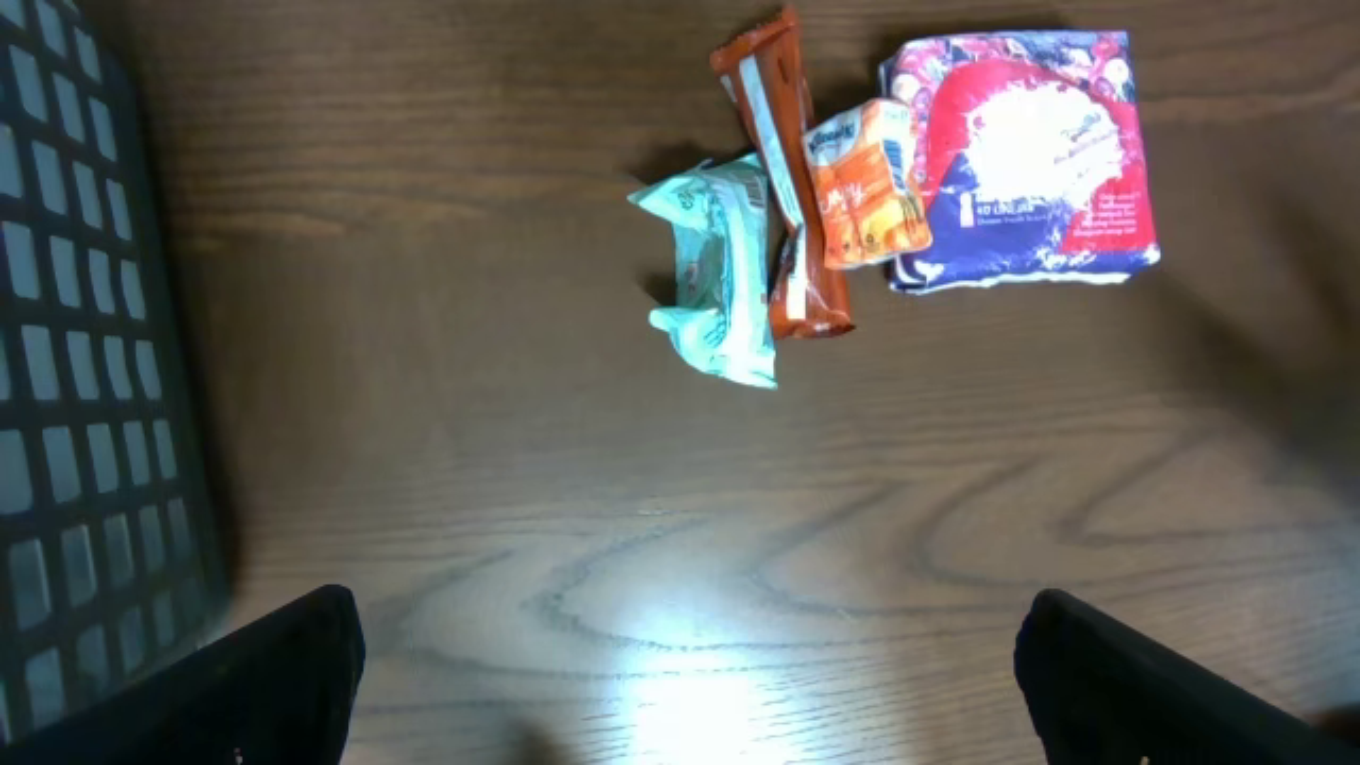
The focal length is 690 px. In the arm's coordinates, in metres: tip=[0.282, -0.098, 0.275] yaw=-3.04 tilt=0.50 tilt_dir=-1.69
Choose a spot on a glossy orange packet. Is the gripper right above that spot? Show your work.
Glossy orange packet: at (757, 62)
Going straight down, the gripper lands at: (622, 459)
Gap right in the image ≈ 0.068 m
Gap up in the image ≈ 0.211 m
Image right, in the arm's axes = (cos(yaw), sin(yaw)) = (cos(-3.04), sin(-3.04)) = (-0.995, -0.101)
Image up, in the arm's axes = (-sin(yaw), cos(yaw)) = (0.101, -0.995)
Move = gap right * image right + gap up * image up = 0.068 * (-0.995, -0.101) + 0.211 * (0.101, -0.995) = (-0.046, -0.217) m
Target = tip + move = (0.282, -0.098) + (-0.046, -0.217) = (0.236, -0.315) m
Length of the move = sqrt((-0.046)^2 + (-0.217)^2) = 0.222 m
Lined up (within 0.02 m)? 0.222 >= 0.02, so no
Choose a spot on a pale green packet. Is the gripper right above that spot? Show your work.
Pale green packet: at (710, 200)
Going straight down, the gripper lands at: (622, 459)
Gap right in the image ≈ 0.039 m
Gap up in the image ≈ 0.129 m
Image right, in the arm's axes = (cos(yaw), sin(yaw)) = (cos(-3.04), sin(-3.04)) = (-0.995, -0.101)
Image up, in the arm's axes = (-sin(yaw), cos(yaw)) = (0.101, -0.995)
Move = gap right * image right + gap up * image up = 0.039 * (-0.995, -0.101) + 0.129 * (0.101, -0.995) = (-0.026, -0.132) m
Target = tip + move = (0.282, -0.098) + (-0.026, -0.132) = (0.256, -0.230) m
Length of the move = sqrt((-0.026)^2 + (-0.132)^2) = 0.135 m
Lined up (within 0.02 m)? 0.135 >= 0.02, so no
